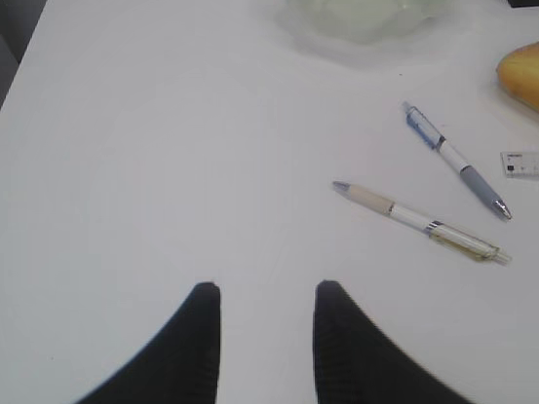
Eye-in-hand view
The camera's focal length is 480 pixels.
Operator: Of right or left, which half of the picture contains the blue-grey pen at pixel (418, 123)?
Robot: right
Operator: If the ruler at pixel (520, 165) is to end up where the blue-grey pen at pixel (418, 123) is now, must it go left or right in the camera view?
Robot: left
